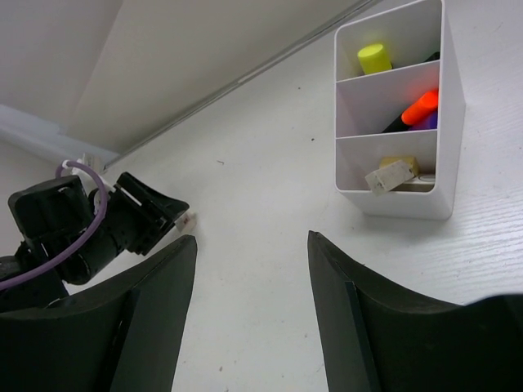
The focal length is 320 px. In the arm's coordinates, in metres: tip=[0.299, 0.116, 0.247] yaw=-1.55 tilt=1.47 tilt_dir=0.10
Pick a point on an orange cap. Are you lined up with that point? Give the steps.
Orange cap: pixel (426, 105)
Spot straight below the gripper: (405, 320)
Offset right in the picture ≈ 0.082 m
Offset up in the picture ≈ 0.151 m
Picture right, in the arm's axes = (cos(yaw), sin(yaw)) = (cos(-1.55), sin(-1.55)) = (0.021, -1.000)
Picture up, in the arm's axes = (-sin(yaw), cos(yaw)) = (1.000, 0.021)
Move = offset right × picture right + offset up × picture up = 0.082 × (0.021, -1.000) + 0.151 × (1.000, 0.021) = (0.153, -0.079) m
New position = tip + move = (0.299, 0.116) + (0.153, -0.079) = (0.452, 0.037) m
Distance to move = √(0.153² + (-0.079)²) = 0.172 m
Lined up (within 0.02 m)? 0.172 ≥ 0.02, so no
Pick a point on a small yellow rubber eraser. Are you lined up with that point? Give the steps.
Small yellow rubber eraser: pixel (373, 57)
Spot straight below the gripper: (405, 320)
Offset right in the picture ≈ 0.056 m, ignoring height (the point only appears left of the landing spot because of the viewpoint)
Offset up in the picture ≈ 0.215 m
Picture right, in the arm's axes = (cos(yaw), sin(yaw)) = (cos(-1.55), sin(-1.55)) = (0.021, -1.000)
Picture up, in the arm's axes = (-sin(yaw), cos(yaw)) = (1.000, 0.021)
Move = offset right × picture right + offset up × picture up = 0.056 × (0.021, -1.000) + 0.215 × (1.000, 0.021) = (0.216, -0.051) m
New position = tip + move = (0.299, 0.116) + (0.216, -0.051) = (0.515, 0.065) m
Distance to move = √(0.216² + (-0.051)²) = 0.222 m
Lined up (within 0.02 m)? 0.222 ≥ 0.02, so no
